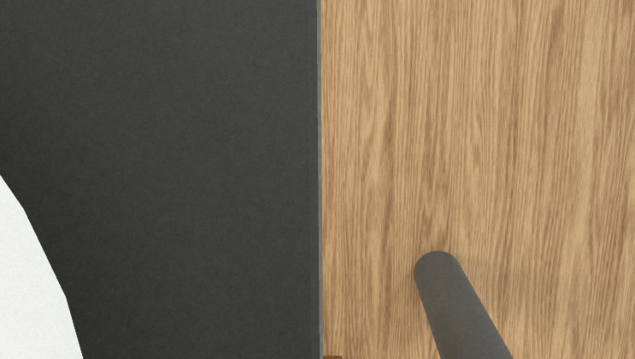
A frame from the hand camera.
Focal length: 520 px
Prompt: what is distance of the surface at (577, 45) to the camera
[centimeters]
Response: 89.1 cm

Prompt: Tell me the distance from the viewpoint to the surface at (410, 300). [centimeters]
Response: 101.4 cm

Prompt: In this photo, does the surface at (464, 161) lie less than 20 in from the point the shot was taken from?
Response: no

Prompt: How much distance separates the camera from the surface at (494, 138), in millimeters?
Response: 934 mm

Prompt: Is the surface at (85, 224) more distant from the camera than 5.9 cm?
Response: yes

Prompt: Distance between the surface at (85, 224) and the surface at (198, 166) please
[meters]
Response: 0.032 m

